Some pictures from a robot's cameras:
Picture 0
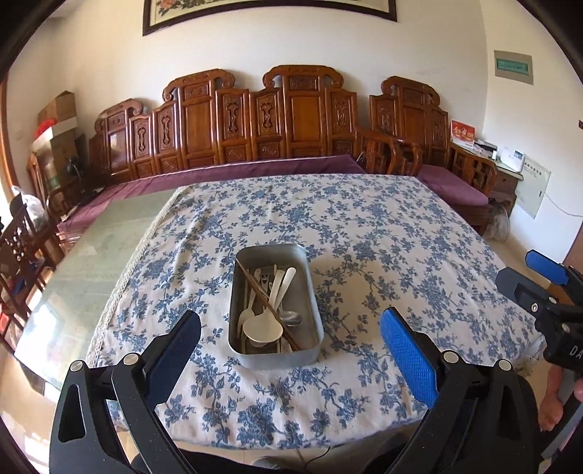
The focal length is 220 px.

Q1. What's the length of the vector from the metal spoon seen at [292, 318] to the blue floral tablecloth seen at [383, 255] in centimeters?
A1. 25.7

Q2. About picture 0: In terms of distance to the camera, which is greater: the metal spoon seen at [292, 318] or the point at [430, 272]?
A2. point at [430, 272]

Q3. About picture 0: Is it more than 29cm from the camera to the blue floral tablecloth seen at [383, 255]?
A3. yes

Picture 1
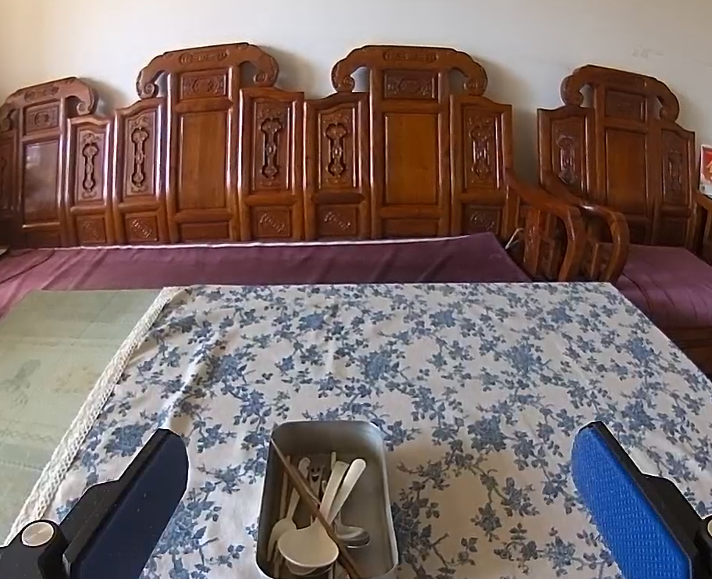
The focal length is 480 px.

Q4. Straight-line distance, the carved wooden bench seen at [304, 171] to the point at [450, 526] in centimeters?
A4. 131.1

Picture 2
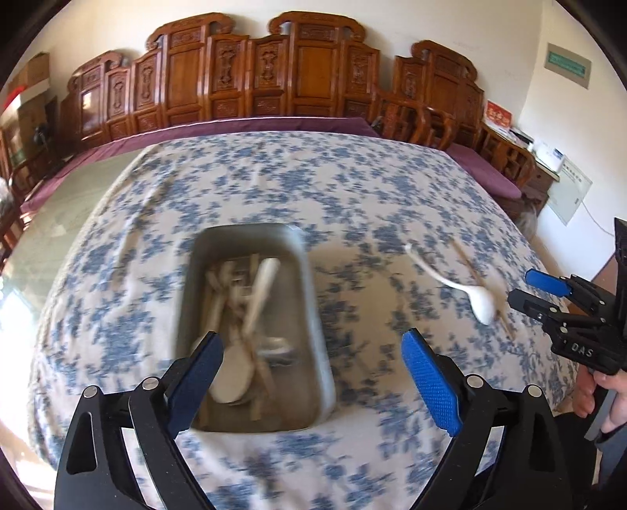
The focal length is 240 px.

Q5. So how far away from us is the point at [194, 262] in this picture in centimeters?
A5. 23.5

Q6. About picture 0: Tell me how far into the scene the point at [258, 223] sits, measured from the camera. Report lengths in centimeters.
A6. 56.5

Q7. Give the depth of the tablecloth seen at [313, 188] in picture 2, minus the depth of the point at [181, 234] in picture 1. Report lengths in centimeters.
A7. -118.2

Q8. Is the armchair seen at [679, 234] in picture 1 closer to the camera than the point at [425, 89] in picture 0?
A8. no

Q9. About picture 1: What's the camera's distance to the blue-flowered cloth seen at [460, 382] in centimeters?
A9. 67.8

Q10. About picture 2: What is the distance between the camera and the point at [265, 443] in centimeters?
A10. 16.7

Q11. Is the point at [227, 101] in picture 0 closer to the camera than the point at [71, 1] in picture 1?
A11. yes

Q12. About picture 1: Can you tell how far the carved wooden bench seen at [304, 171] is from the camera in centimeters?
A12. 156.1

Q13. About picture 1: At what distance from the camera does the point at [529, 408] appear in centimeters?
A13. 61.6

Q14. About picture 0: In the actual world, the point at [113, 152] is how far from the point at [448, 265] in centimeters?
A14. 208.2

